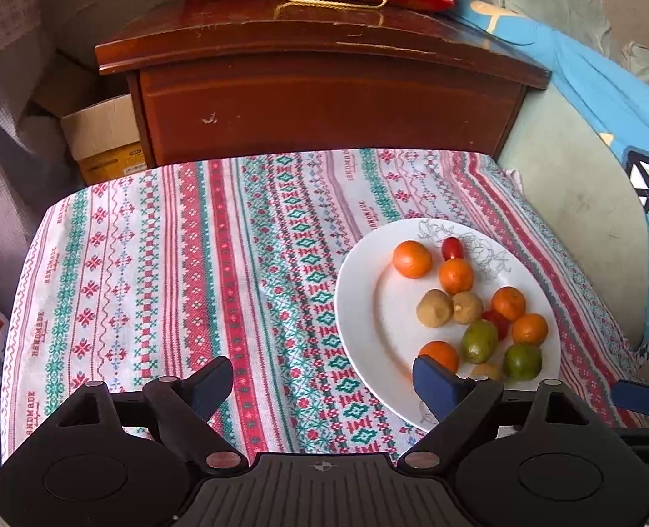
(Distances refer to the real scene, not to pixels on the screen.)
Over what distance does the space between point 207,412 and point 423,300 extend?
18.1cm

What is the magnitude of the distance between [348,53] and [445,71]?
0.11 m

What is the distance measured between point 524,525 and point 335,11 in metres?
0.40

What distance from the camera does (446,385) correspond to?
0.339ft

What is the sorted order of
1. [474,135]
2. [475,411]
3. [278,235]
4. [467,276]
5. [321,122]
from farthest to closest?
[474,135] > [321,122] > [278,235] > [467,276] > [475,411]

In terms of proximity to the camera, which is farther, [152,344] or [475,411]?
[152,344]

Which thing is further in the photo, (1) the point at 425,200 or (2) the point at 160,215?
(1) the point at 425,200

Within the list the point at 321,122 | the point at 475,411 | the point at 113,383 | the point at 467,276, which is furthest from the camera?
the point at 321,122

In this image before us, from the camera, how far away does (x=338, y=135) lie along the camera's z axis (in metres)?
0.34

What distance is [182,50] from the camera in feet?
0.72

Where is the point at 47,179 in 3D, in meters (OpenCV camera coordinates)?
(-0.387, -0.124, 0.346)

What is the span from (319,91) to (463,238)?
0.650ft

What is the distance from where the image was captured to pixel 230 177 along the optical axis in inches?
12.63

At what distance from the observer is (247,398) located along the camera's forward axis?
20.6cm

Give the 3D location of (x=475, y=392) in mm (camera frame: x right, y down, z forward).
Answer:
(44, 37, 88)

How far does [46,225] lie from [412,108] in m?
0.42

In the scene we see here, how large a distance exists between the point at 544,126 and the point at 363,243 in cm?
30.6

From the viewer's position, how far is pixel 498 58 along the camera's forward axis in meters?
0.29

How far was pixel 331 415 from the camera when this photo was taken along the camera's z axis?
205mm

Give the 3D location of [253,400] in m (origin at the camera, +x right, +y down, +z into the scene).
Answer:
(-0.046, 0.089, 0.206)

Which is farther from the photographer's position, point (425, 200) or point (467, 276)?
point (425, 200)

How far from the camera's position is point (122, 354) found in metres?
0.21

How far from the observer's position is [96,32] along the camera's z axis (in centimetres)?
43.2
